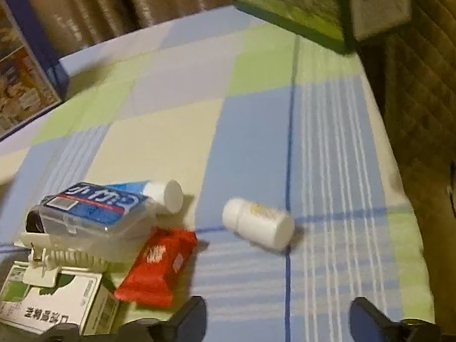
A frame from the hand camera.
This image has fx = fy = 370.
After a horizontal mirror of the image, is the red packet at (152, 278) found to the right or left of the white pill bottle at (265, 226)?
right
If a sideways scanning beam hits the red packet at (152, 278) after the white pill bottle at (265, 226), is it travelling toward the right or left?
left
